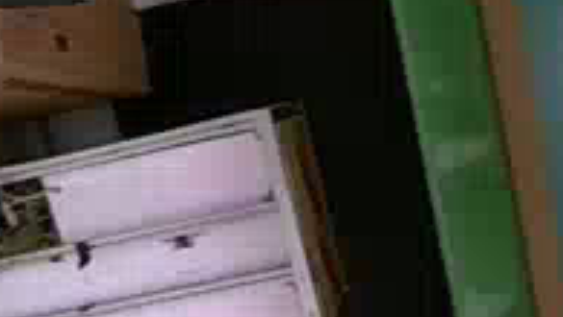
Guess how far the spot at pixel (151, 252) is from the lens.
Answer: 918 mm.
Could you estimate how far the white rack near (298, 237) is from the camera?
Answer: 860 mm.
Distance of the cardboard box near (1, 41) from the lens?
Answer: 784 mm.
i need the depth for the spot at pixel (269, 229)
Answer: 885 mm.
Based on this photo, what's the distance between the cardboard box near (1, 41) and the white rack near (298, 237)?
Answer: 423 mm.
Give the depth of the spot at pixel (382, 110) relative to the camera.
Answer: 1244 mm.
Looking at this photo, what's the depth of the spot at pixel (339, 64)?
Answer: 1260 mm.
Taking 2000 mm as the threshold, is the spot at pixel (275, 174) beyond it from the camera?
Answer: No.
